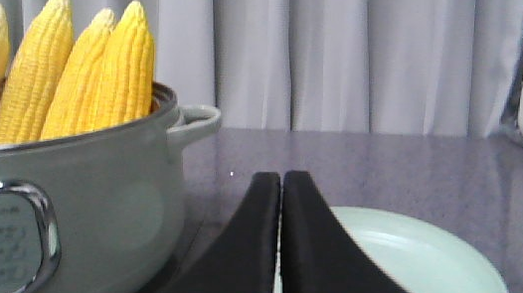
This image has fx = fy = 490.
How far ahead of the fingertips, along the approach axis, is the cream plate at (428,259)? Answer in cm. ~21.3 centimetres.
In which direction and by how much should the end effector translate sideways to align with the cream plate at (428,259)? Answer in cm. 11.8 centimetres to the right.
